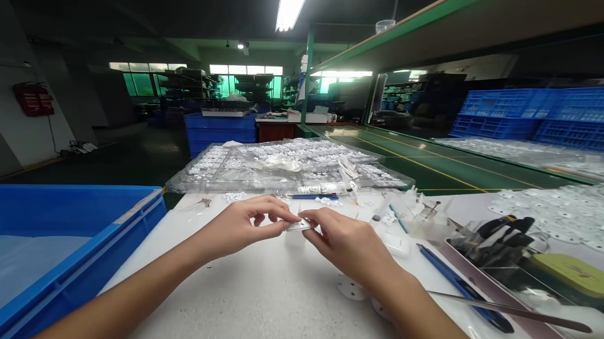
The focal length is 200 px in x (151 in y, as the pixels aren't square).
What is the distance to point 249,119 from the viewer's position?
5.880 ft

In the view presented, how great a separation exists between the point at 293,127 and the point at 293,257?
1969 millimetres

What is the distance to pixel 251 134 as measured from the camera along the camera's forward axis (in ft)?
6.339

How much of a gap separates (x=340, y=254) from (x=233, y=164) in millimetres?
522

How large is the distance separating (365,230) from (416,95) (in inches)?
307.25

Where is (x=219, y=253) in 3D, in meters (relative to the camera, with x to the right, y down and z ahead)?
(-0.088, 0.116, 0.204)

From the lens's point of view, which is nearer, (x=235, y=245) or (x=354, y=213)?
(x=235, y=245)

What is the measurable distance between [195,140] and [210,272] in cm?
192.1

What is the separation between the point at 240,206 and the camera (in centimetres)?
22.9

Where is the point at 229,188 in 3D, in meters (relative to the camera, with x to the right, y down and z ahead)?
(-0.203, 0.069, 0.529)

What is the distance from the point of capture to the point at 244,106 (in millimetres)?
1661

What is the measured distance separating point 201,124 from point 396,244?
1.888 metres

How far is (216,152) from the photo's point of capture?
0.756 metres

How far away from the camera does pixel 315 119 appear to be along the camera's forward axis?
196.9 cm

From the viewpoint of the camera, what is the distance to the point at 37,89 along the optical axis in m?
1.482

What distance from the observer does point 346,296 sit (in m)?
0.280

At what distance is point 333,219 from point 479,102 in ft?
6.499

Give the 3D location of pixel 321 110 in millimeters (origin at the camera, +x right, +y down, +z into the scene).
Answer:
(187, -825, 2049)

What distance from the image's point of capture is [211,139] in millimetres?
1858
